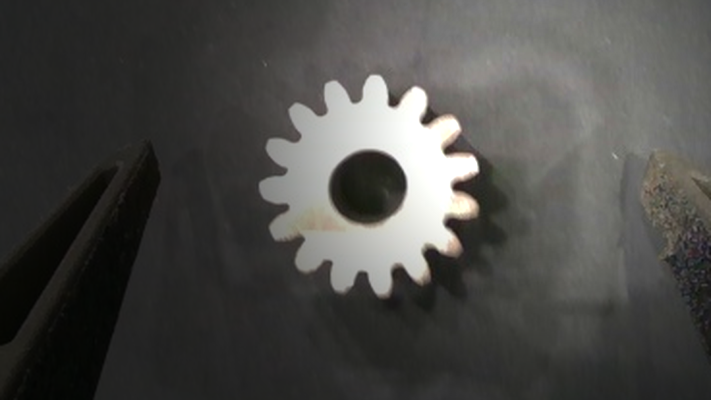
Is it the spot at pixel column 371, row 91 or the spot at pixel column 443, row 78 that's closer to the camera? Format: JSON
{"answer": "spot at pixel column 371, row 91"}
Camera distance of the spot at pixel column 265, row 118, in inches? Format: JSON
{"answer_in": 5.8}
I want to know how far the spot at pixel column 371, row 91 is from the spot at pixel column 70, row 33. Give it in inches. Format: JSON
{"answer_in": 3.1}
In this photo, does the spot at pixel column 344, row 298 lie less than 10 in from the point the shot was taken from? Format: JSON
{"answer": true}
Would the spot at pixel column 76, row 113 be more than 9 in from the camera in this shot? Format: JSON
{"answer": false}
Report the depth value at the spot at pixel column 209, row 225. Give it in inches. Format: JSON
{"answer_in": 5.9}
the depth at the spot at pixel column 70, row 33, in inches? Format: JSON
{"answer_in": 5.8}
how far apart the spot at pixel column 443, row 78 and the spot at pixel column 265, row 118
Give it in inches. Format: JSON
{"answer_in": 1.7}
